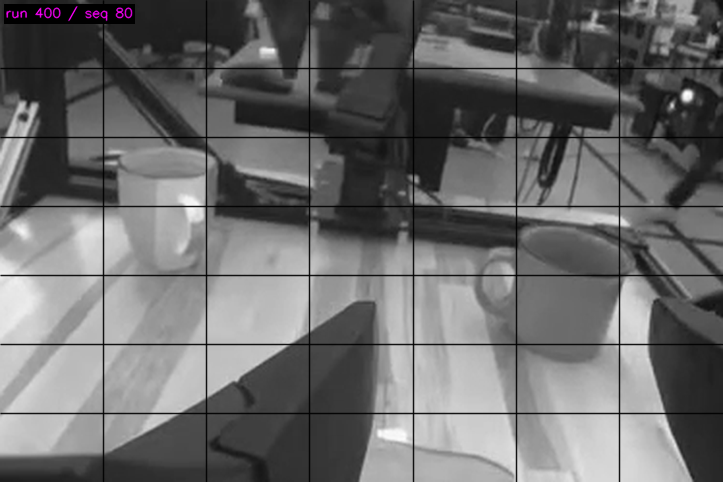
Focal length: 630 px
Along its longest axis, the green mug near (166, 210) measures 121 millimetres.
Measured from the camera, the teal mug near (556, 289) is 563 millimetres away.
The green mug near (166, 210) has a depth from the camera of 573 millimetres.
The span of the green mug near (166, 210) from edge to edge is 84 millimetres.
